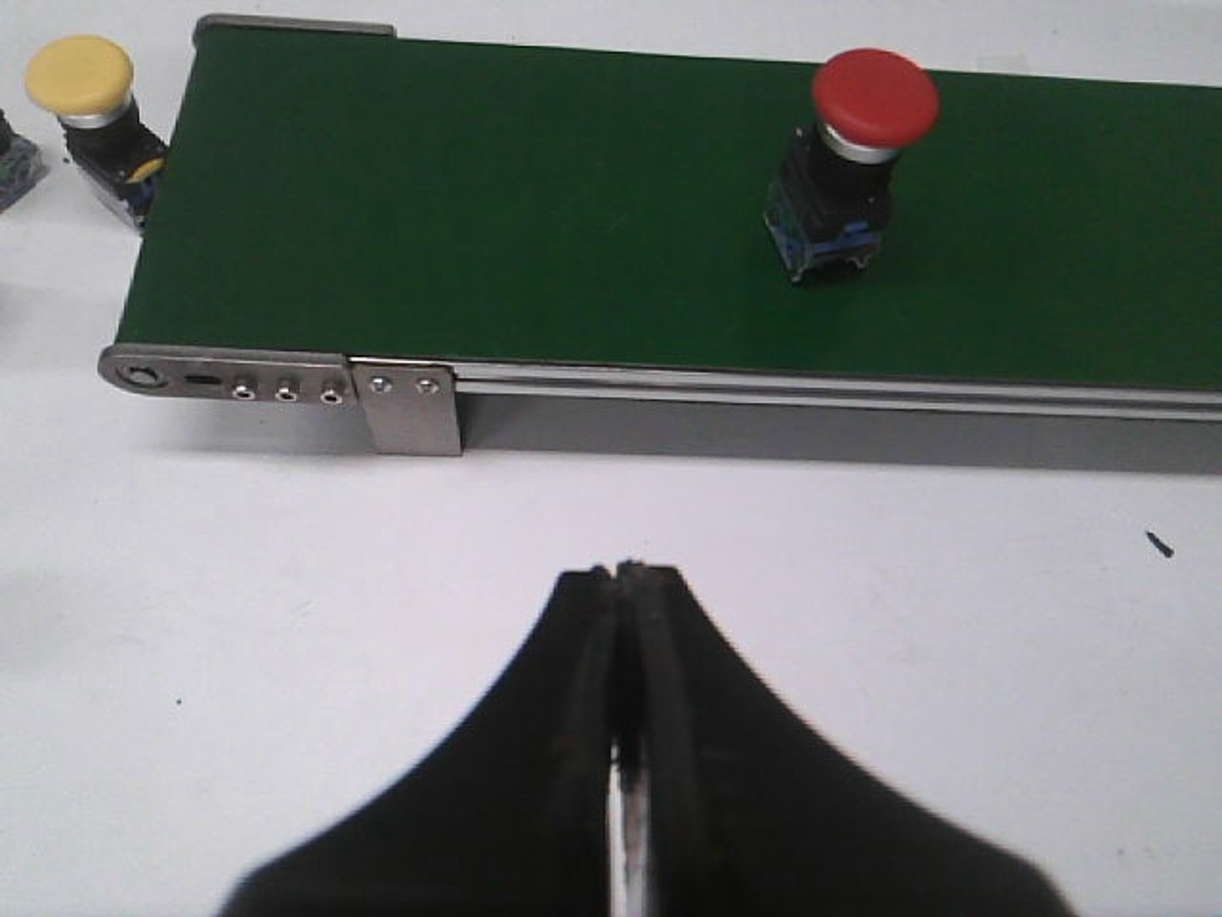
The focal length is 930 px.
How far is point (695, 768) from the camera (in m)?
0.072
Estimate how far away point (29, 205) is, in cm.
41.0
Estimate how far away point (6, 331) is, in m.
0.382
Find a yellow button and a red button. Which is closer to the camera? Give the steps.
Yellow button: pixel (79, 75), depth ~ 34.9 cm
Red button: pixel (871, 94), depth ~ 28.3 cm
Comparison: 28.3 < 34.9
Answer: red button
